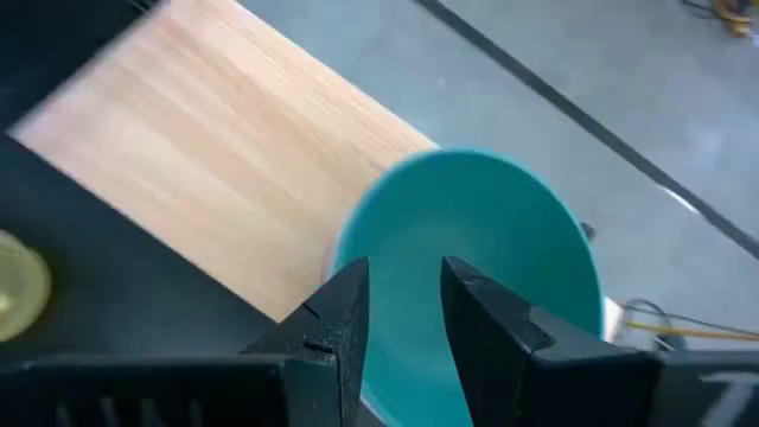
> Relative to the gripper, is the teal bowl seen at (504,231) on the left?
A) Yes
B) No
B
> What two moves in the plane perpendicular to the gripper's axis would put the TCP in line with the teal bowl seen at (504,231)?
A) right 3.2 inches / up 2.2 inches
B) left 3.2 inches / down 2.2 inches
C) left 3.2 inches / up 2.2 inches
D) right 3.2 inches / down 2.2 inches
D
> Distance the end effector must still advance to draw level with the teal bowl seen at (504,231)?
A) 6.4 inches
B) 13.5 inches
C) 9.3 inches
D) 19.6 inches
A
